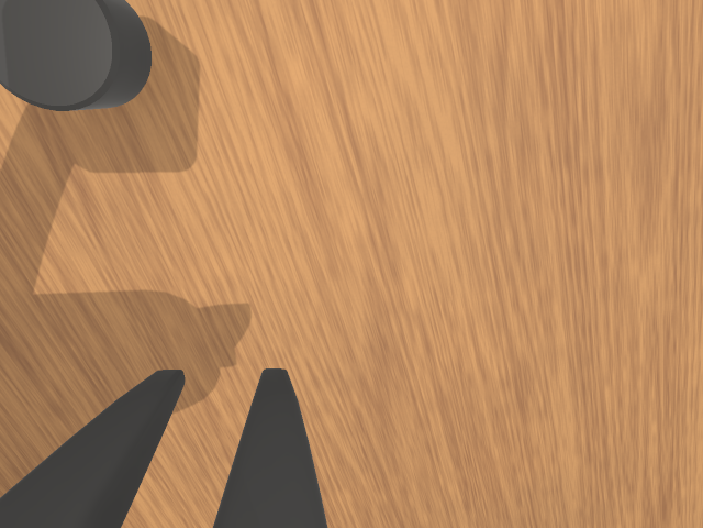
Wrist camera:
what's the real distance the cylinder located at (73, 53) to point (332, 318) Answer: 10.5 cm
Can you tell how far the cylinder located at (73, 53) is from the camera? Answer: 9.6 cm
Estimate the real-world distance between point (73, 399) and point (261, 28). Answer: 14.3 cm
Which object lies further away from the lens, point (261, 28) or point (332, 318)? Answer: point (332, 318)
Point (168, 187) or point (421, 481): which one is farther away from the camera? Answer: point (421, 481)
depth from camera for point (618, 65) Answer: 13.2 cm
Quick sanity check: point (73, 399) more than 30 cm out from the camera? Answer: no
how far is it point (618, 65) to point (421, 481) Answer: 17.5 cm
